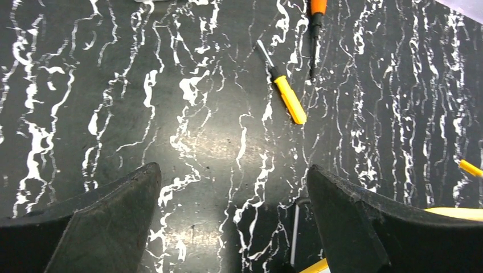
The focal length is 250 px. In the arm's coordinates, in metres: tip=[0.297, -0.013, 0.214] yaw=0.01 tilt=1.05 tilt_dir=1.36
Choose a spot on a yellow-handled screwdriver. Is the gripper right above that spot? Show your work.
Yellow-handled screwdriver: pixel (289, 96)
Going straight down, the gripper lands at: (182, 170)
Gap right in the image ≈ 0.160 m
Gap up in the image ≈ 0.114 m
Image right, in the arm's axes = (cos(yaw), sin(yaw)) = (cos(0.01), sin(0.01)) = (1.000, 0.010)
Image up, in the arm's axes = (-sin(yaw), cos(yaw)) = (-0.010, 1.000)
Move = gap right · image right + gap up · image up = 0.160 · (1.000, 0.010) + 0.114 · (-0.010, 1.000) = (0.159, 0.116) m
Target = tip + move = (0.297, -0.013) + (0.159, 0.116) = (0.456, 0.103) m
Distance to move = √(0.159² + 0.116²) = 0.197 m
Lined up (within 0.02 m)? 0.197 ≥ 0.02, so no
